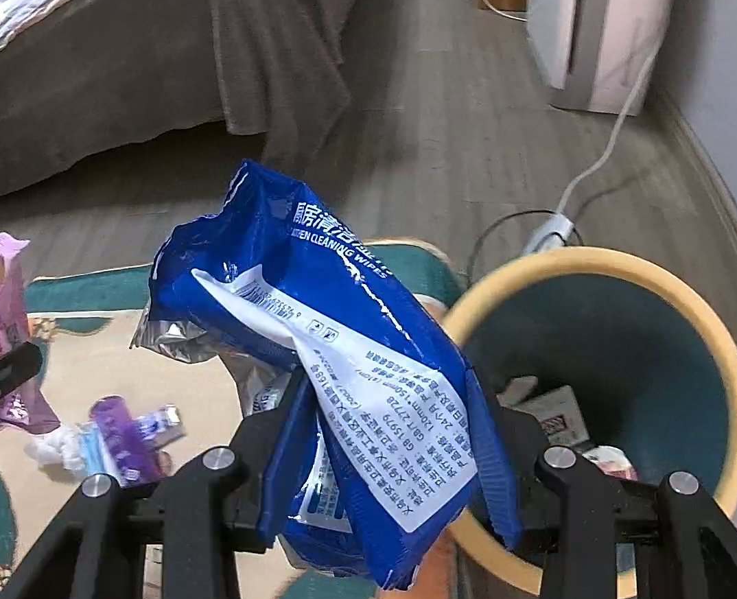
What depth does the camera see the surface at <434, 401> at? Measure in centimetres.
approximately 10.9 cm
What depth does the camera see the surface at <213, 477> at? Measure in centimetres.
approximately 6.9 cm
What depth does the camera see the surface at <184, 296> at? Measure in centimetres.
approximately 13.6 cm
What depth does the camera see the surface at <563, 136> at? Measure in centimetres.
approximately 77.0 cm
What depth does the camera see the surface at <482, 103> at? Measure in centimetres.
approximately 85.8 cm
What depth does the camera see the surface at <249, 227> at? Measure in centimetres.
approximately 14.9 cm
